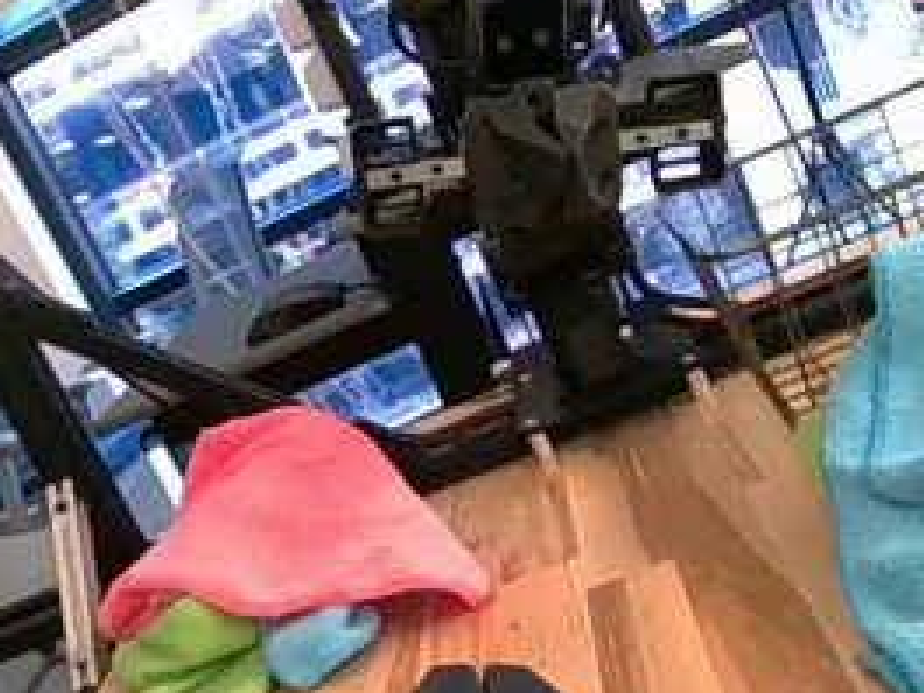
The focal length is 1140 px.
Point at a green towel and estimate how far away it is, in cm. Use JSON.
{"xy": [197, 670], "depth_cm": 62.2}
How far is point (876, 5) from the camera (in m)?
3.34
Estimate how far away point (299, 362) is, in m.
1.21
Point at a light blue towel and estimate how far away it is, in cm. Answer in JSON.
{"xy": [320, 638], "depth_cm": 58.0}
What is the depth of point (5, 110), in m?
3.76
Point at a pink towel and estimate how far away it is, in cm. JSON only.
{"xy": [306, 533], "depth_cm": 63.0}
